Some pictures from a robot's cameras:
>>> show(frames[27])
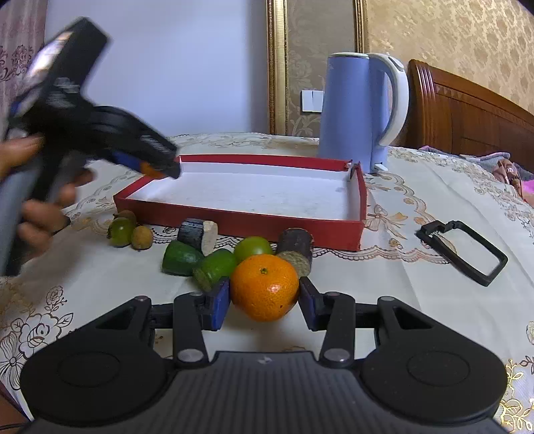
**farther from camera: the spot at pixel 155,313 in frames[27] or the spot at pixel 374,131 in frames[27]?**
The spot at pixel 374,131 in frames[27]

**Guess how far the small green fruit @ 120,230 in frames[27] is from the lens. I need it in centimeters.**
24.9 cm

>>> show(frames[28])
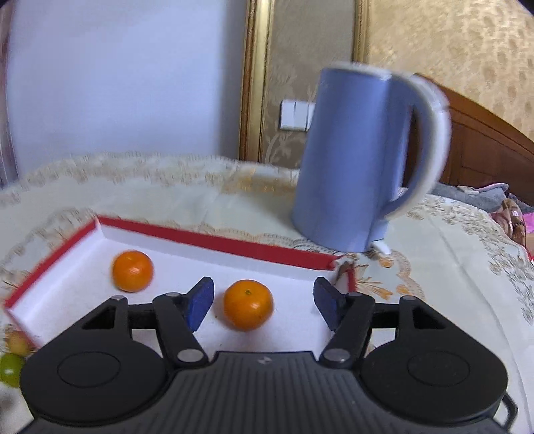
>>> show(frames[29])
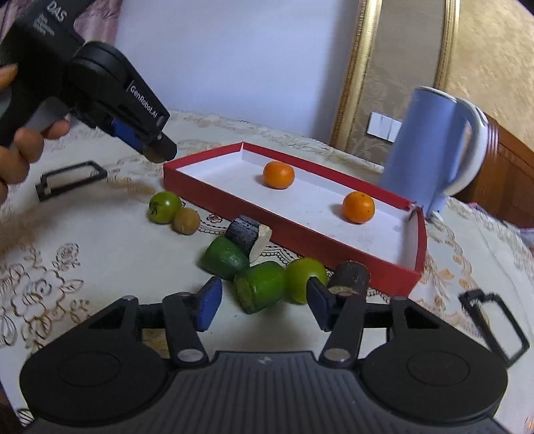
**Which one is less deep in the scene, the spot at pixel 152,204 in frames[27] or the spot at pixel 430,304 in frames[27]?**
The spot at pixel 430,304 in frames[27]

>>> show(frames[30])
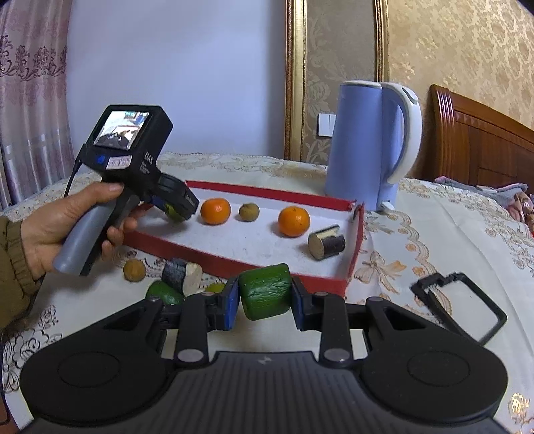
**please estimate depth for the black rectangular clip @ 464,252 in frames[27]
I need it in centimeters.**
22.8 cm

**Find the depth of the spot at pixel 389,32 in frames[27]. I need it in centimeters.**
76.6 cm

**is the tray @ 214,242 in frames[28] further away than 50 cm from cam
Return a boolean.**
False

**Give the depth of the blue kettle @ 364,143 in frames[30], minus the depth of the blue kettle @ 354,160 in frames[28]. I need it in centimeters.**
12.5 cm

